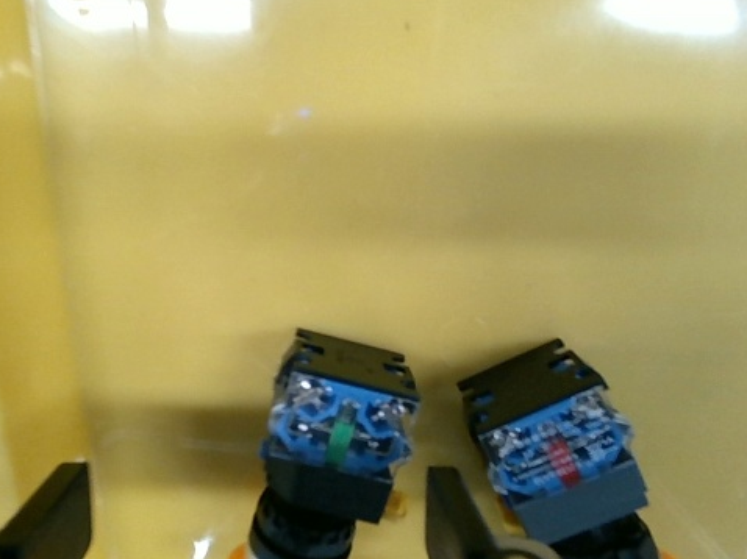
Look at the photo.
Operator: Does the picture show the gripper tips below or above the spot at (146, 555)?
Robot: above
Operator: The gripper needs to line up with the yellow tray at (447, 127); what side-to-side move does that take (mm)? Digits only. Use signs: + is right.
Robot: 48
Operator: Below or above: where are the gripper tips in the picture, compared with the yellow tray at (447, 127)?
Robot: below
